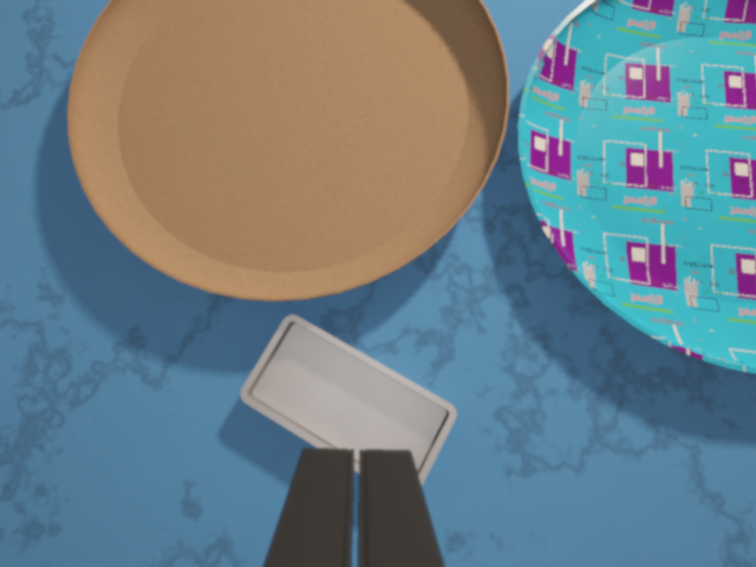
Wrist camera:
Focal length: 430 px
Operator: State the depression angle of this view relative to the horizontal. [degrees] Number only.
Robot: 77
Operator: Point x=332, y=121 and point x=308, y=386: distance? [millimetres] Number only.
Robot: 140
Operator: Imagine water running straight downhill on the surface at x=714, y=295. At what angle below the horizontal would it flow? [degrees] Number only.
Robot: 3
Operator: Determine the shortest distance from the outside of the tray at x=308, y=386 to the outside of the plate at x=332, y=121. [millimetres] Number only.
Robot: 8
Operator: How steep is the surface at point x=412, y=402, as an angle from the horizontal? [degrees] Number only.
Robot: 0
